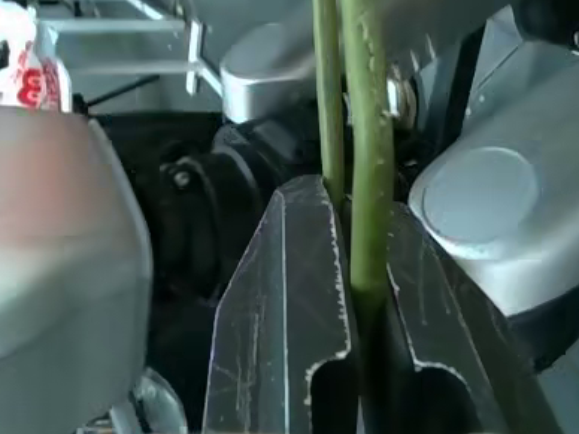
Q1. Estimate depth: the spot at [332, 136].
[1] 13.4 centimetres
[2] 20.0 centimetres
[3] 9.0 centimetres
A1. [3] 9.0 centimetres

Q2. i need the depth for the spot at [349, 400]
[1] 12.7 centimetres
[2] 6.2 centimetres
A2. [2] 6.2 centimetres

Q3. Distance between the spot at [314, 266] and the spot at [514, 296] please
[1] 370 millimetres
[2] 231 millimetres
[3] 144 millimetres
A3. [2] 231 millimetres

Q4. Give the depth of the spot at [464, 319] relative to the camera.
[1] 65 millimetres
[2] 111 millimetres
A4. [1] 65 millimetres

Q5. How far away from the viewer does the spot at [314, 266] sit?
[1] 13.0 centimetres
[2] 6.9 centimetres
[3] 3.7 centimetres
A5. [2] 6.9 centimetres

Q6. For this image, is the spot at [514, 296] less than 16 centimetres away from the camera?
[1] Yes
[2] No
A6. [2] No

